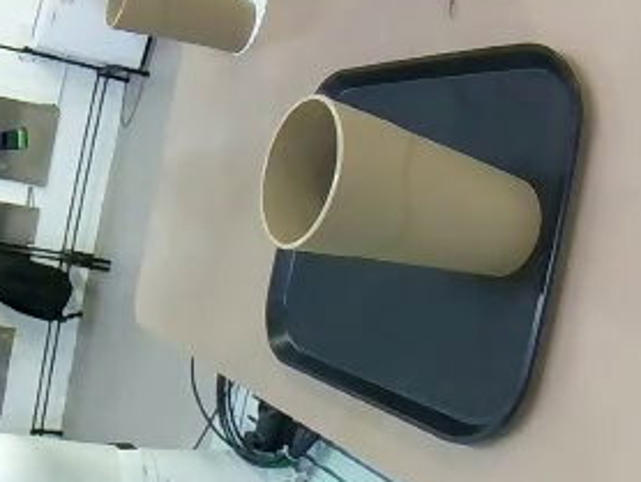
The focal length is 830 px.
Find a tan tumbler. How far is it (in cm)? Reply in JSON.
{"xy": [356, 185], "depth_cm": 41.4}
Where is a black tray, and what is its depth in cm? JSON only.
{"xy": [432, 347], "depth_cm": 57.2}
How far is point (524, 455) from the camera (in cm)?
48.2
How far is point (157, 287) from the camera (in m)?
1.085
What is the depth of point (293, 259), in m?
0.765
